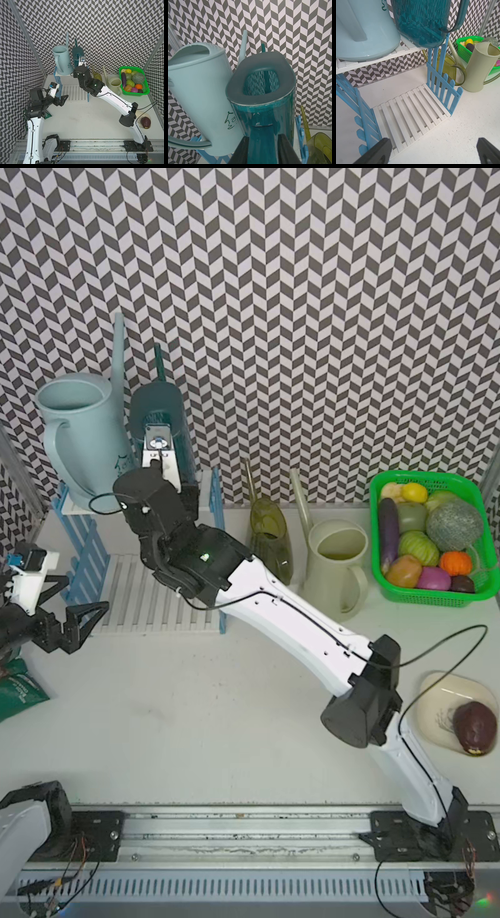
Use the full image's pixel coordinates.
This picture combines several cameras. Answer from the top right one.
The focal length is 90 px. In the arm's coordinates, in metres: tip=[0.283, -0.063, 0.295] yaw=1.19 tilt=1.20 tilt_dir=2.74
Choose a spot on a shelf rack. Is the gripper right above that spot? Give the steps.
Shelf rack: at (410, 110)
Where the gripper would land: (423, 162)
Error right in the picture ≈ -0.059 m
Error up in the picture ≈ 0.174 m
Picture right, in the arm's axes = (cos(yaw), sin(yaw)) = (cos(1.19), sin(1.19)) = (0.372, 0.928)
Picture up, in the arm's axes = (-sin(yaw), cos(yaw)) = (-0.928, 0.372)
Move = error right × picture right + error up × picture up = -0.059 × (0.372, 0.928) + 0.174 × (-0.928, 0.372) = (-0.183, 0.010) m
Target = tip + move = (0.283, -0.063) + (-0.183, 0.010) = (0.100, -0.053) m
Length of the move = √((-0.183)² + 0.010²) = 0.183 m
Lined up (within 0.02 m)? 0.183 ≥ 0.02, so no
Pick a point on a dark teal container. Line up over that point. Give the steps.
Dark teal container: at (418, 21)
Where the gripper would land: (423, 162)
Error right in the picture ≈ -0.018 m
Error up in the picture ≈ 0.185 m
Picture right, in the arm's axes = (cos(yaw), sin(yaw)) = (cos(1.19), sin(1.19)) = (0.372, 0.928)
Picture up, in the arm's axes = (-sin(yaw), cos(yaw)) = (-0.928, 0.372)
Move = error right × picture right + error up × picture up = -0.018 × (0.372, 0.928) + 0.185 × (-0.928, 0.372) = (-0.178, 0.052) m
Target = tip + move = (0.283, -0.063) + (-0.178, 0.052) = (0.105, -0.011) m
Length of the move = √((-0.178)² + 0.052²) = 0.185 m
Lined up before the move (within 0.02 m)? 0.185 ≥ 0.02, so no
